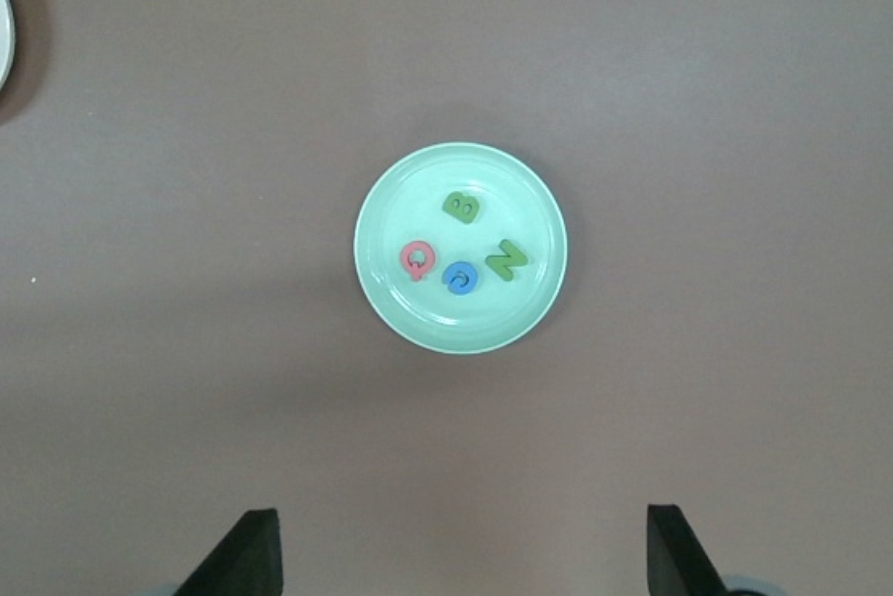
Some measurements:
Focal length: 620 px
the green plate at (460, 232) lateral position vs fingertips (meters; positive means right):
-0.03
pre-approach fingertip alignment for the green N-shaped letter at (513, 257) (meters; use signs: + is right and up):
(0.02, 0.04)
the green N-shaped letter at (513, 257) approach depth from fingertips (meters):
0.44
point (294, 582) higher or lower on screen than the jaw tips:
lower
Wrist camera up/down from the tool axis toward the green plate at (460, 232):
up
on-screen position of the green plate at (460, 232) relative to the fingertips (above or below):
above
